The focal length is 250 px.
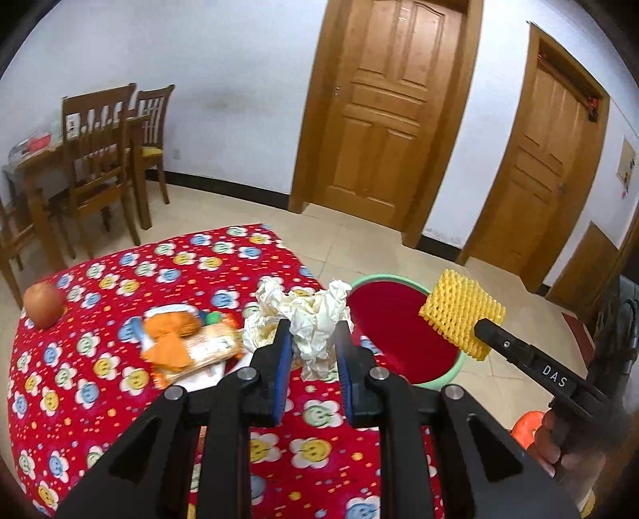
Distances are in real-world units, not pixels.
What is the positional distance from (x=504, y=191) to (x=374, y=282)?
5.700 ft

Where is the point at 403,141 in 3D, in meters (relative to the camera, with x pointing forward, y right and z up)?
(1.503, 0.615, 0.869)

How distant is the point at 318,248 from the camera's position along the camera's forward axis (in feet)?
4.902

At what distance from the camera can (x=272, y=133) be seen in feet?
4.941

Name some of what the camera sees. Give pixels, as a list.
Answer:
- round reddish apple (44, 306)
- red cloth (120, 399)

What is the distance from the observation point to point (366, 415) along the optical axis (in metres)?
0.062

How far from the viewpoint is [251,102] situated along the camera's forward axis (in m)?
1.393

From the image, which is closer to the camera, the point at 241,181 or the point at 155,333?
the point at 155,333

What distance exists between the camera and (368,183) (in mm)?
1756

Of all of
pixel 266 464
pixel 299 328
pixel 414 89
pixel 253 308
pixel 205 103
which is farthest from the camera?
pixel 205 103

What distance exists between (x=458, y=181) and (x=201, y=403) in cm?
170.9

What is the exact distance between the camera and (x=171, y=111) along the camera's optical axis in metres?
1.508

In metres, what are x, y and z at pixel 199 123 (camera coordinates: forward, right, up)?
(1.546, -0.921, 1.108)

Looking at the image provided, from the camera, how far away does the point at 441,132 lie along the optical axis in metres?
1.297

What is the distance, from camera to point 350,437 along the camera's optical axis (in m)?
0.201

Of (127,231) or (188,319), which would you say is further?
(127,231)

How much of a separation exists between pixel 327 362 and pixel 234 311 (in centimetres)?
22.2

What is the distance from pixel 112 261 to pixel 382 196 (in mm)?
1771
